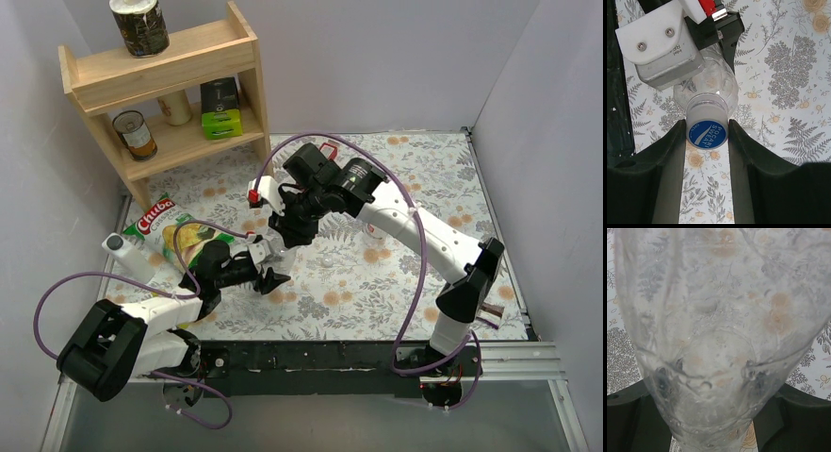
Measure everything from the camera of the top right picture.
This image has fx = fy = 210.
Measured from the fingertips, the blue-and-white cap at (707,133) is 0.012 m away.
